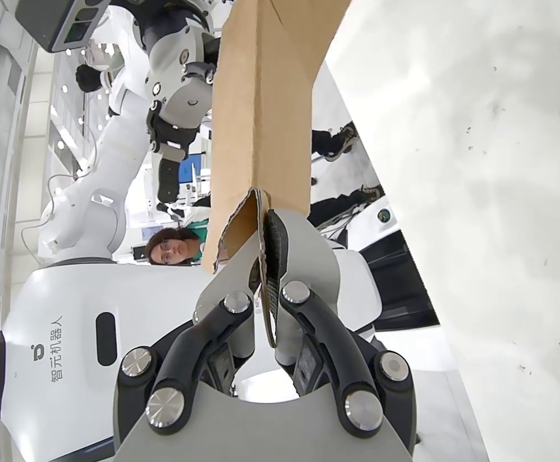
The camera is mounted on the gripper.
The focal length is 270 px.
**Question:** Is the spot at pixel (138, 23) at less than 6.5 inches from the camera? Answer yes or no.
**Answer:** no

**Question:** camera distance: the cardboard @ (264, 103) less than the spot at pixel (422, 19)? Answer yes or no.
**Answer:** yes

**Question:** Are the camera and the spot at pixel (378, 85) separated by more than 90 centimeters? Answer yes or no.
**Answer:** no

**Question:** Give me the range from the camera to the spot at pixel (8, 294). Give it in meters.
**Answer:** Seen from the camera, the spot at pixel (8, 294) lies at a depth of 3.234 meters.

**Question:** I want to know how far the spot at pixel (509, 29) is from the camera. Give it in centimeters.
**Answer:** Relative to the camera, the spot at pixel (509, 29) sits at a depth of 23.4 centimeters.

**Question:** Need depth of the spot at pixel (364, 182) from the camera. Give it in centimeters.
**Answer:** The estimated depth of the spot at pixel (364, 182) from the camera is 144.7 centimeters.

